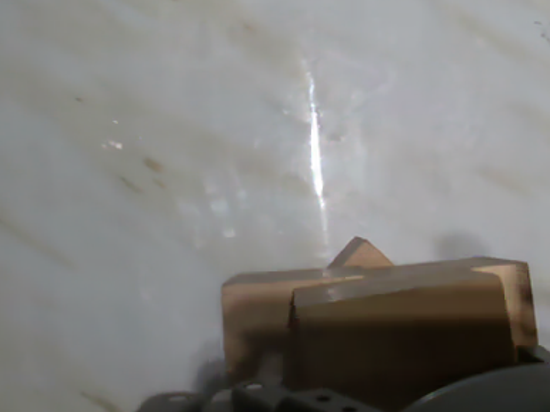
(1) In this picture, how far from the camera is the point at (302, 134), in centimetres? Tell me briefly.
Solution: Estimated at 38.9 centimetres.
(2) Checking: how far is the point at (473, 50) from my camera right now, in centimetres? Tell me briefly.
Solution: I'd say 38.1 centimetres.
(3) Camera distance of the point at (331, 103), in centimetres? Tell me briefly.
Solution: Around 38.7 centimetres.
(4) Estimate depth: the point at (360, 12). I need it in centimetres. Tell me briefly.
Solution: It's roughly 38.5 centimetres from the lens.
